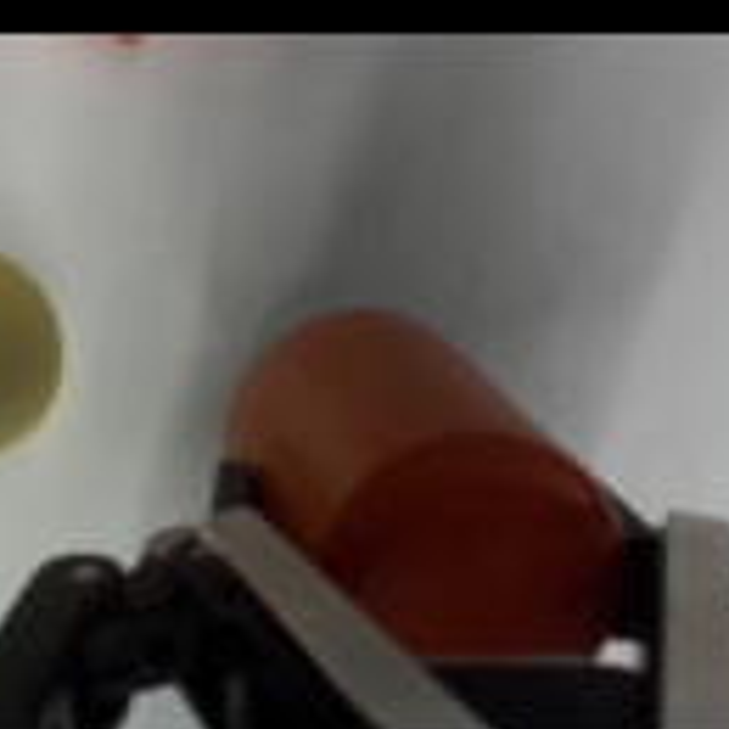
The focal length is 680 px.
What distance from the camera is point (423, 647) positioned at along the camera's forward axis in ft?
0.396

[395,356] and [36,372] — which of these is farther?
[36,372]

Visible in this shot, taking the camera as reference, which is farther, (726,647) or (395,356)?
(395,356)

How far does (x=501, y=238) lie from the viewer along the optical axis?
0.250 meters

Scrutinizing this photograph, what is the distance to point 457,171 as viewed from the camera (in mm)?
243

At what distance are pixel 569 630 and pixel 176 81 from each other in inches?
7.71

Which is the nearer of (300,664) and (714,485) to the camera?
(300,664)

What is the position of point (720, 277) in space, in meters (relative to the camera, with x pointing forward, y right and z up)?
(0.268, 0.127, 0.031)

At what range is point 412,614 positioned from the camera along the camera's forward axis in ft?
0.390

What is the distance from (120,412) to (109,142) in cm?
9.2

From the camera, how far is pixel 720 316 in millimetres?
271

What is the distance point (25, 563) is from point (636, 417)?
23.5 cm

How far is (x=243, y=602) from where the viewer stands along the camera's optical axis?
9.4 centimetres

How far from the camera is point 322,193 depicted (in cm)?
23.5

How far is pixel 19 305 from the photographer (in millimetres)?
201

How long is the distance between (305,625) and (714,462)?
24.1cm

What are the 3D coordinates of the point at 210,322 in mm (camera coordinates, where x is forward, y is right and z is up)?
(234, -54, 15)
